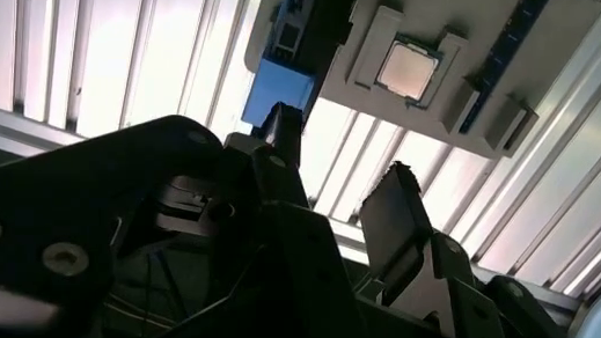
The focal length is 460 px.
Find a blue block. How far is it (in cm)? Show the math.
Pixel: (279, 83)
Edge pixels: (251, 88), (302, 108)
Size in pixels = √((302 - 251)² + (108 - 88)²) = 55 px
True size ≈ 2.0 cm
Distance from the camera = focal length × true size / size in pixels = 460 × 2.0 / 55 = 16.7 cm
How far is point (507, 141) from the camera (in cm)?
32.6
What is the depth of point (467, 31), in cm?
30.3
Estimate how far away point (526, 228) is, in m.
0.397
